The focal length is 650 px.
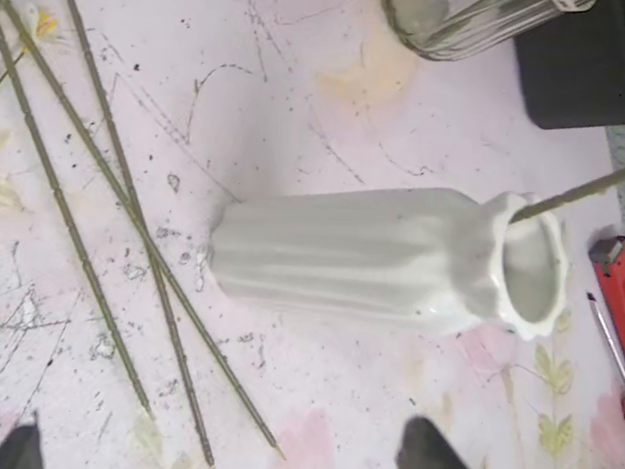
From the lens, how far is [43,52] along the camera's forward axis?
309 millimetres

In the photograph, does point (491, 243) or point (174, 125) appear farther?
point (174, 125)

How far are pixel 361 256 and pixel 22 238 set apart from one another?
16.1 cm

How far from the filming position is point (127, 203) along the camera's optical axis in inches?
13.19

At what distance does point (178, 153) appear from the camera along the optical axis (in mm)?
365

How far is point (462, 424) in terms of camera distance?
1.748 ft

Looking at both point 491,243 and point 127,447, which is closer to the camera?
point 491,243

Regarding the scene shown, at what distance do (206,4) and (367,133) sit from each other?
0.152 m

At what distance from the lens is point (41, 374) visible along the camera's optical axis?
0.315 m

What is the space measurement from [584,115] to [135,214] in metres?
0.401

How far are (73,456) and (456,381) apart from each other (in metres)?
0.297

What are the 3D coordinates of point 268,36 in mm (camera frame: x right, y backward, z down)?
(-29, -410, -121)

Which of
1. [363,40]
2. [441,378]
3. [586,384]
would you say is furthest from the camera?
[586,384]

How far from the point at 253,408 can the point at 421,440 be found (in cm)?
30.5

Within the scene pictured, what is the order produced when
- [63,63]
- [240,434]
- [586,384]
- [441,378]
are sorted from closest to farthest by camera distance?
[63,63] → [240,434] → [441,378] → [586,384]

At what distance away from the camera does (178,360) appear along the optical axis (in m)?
0.367

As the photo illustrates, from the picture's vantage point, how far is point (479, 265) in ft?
0.839

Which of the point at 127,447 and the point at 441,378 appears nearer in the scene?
the point at 127,447

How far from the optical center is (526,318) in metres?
0.271

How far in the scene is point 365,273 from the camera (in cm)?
29.0

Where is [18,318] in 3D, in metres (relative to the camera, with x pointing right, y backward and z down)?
(-0.140, -0.307, 0.037)

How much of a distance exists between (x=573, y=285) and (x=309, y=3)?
1.194ft

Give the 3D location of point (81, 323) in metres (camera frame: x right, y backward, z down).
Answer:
(-0.117, -0.329, 0.040)
